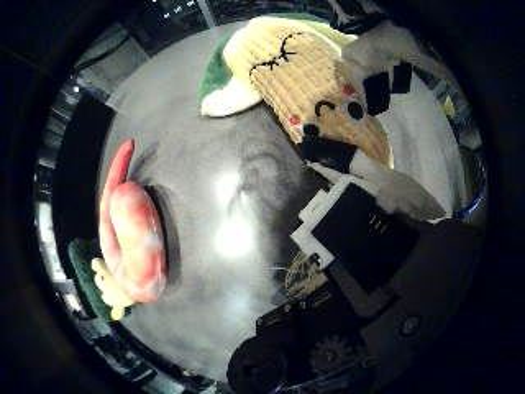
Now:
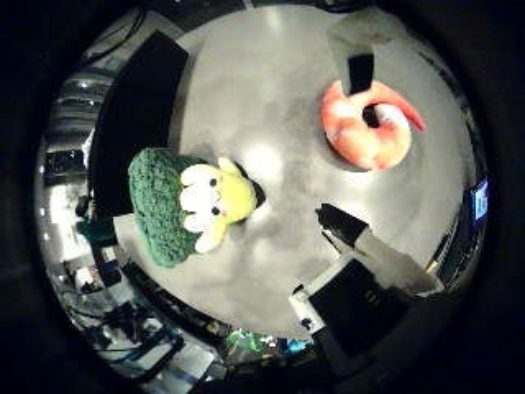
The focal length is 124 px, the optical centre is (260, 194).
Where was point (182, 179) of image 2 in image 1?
[94, 267]
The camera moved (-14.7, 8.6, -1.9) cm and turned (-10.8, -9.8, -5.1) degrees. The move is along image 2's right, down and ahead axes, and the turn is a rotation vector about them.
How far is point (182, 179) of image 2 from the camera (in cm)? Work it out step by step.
Same point in image 1: (94, 267)
Lens distortion: too large to triangulate
Depth by eye ≈ 12.6 cm
